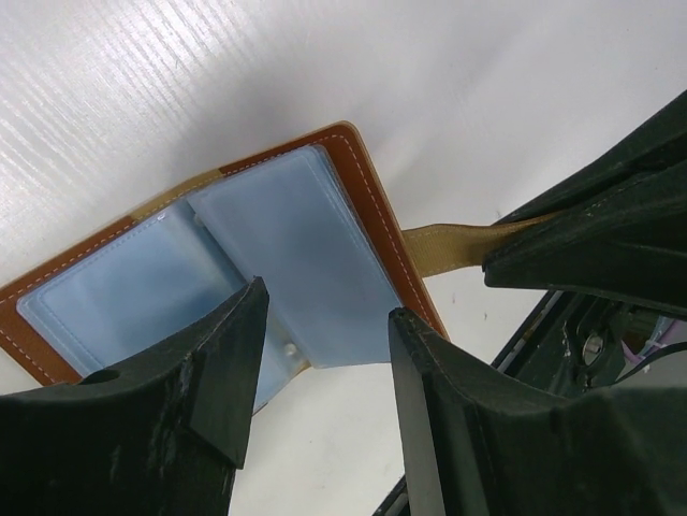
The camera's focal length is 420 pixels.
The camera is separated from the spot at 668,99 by 36.6cm.
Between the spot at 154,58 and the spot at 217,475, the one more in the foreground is the spot at 217,475.
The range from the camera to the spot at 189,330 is 11.0cm.
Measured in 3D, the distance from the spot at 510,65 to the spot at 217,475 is 26.2cm.
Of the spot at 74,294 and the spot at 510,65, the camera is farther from the spot at 510,65.
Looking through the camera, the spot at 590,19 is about 28.6cm away.
